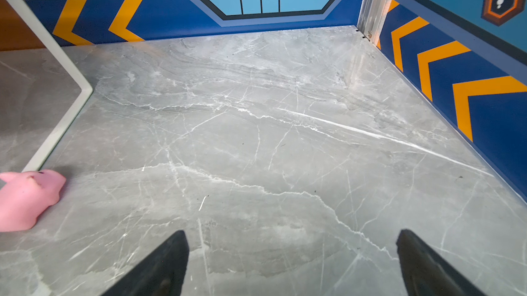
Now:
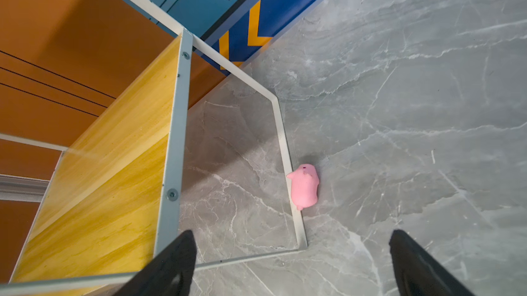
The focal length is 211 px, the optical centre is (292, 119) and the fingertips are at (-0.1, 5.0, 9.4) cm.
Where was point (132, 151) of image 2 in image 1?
out of view
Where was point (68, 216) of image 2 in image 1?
out of view
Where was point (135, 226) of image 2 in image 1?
out of view
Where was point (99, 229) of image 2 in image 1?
out of view
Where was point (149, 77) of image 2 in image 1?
out of view
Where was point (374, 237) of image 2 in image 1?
[69, 295]
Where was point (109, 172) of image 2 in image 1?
out of view
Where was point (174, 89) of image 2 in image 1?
out of view
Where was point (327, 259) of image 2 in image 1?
out of view
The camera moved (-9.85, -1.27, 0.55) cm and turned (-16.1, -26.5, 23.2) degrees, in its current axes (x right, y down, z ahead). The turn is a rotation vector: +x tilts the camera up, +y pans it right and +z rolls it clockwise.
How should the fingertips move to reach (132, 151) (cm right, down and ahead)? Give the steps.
In image 1: out of view, so can't triangulate
Estimated depth ≈ 18.4 cm
Right of the camera ≈ -13.9 cm
Down from the camera ≈ 2.6 cm
From the fingertips = (right, down, depth) - fingertips = (-13.9, 2.6, 18.4) - (-0.1, 5.0, 9.4) = (-13.8, -2.4, 9.0) cm
Between the fingers? no
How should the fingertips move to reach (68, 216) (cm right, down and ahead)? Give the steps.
In image 1: out of view, so can't triangulate
Estimated depth ≈ 21.7 cm
Right of the camera ≈ -23.0 cm
Down from the camera ≈ 9.4 cm
From the fingertips = (right, down, depth) - fingertips = (-23.0, 9.4, 21.7) - (-0.1, 5.0, 9.4) = (-22.9, 4.4, 12.3) cm
Between the fingers? no
